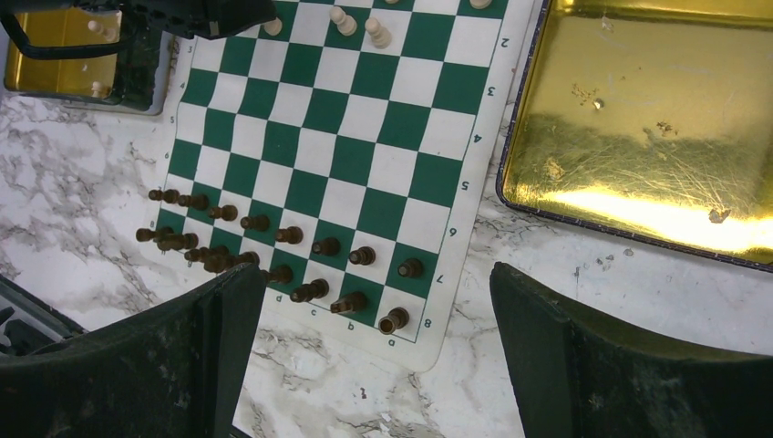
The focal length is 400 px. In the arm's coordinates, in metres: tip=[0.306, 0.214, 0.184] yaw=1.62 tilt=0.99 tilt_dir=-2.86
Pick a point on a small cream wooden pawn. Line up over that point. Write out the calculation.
Small cream wooden pawn: at (345, 22)
Spot straight below the gripper: (456, 261)
Offset right in the picture ≈ -0.084 m
Offset up in the picture ≈ 0.198 m
Picture right, in the arm's axes = (cos(yaw), sin(yaw)) = (cos(1.62), sin(1.62)) = (-0.049, 0.999)
Picture up, in the arm's axes = (-sin(yaw), cos(yaw)) = (-0.999, -0.049)
Move = offset right × picture right + offset up × picture up = -0.084 × (-0.049, 0.999) + 0.198 × (-0.999, -0.049) = (-0.194, -0.094) m
Goal = tip + move = (0.306, 0.214) + (-0.194, -0.094) = (0.112, 0.120) m
Distance to move = √((-0.194)² + (-0.094)²) = 0.216 m
Lined up before moving (within 0.02 m)? 0.216 ≥ 0.02, so no
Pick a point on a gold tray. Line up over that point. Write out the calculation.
Gold tray: at (637, 159)
Spot straight below the gripper: (456, 261)
Offset right in the picture ≈ 0.124 m
Offset up in the picture ≈ 0.067 m
Picture right, in the arm's axes = (cos(yaw), sin(yaw)) = (cos(1.62), sin(1.62)) = (-0.049, 0.999)
Picture up, in the arm's axes = (-sin(yaw), cos(yaw)) = (-0.999, -0.049)
Move = offset right × picture right + offset up × picture up = 0.124 × (-0.049, 0.999) + 0.067 × (-0.999, -0.049) = (-0.073, 0.121) m
Goal = tip + move = (0.306, 0.214) + (-0.073, 0.121) = (0.233, 0.335) m
Distance to move = √((-0.073)² + 0.121²) = 0.141 m
Lined up before moving (within 0.02 m)? 0.141 ≥ 0.02, so no
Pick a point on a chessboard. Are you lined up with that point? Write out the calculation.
Chessboard: at (334, 130)
Spot straight below the gripper: (456, 261)
Offset right in the picture ≈ -0.103 m
Offset up in the picture ≈ 0.113 m
Picture right, in the arm's axes = (cos(yaw), sin(yaw)) = (cos(1.62), sin(1.62)) = (-0.049, 0.999)
Picture up, in the arm's axes = (-sin(yaw), cos(yaw)) = (-0.999, -0.049)
Move = offset right × picture right + offset up × picture up = -0.103 × (-0.049, 0.999) + 0.113 × (-0.999, -0.049) = (-0.108, -0.108) m
Goal = tip + move = (0.306, 0.214) + (-0.108, -0.108) = (0.198, 0.106) m
Distance to move = √((-0.108)² + (-0.108)²) = 0.153 m
Lined up (within 0.02 m)? 0.153 ≥ 0.02, so no
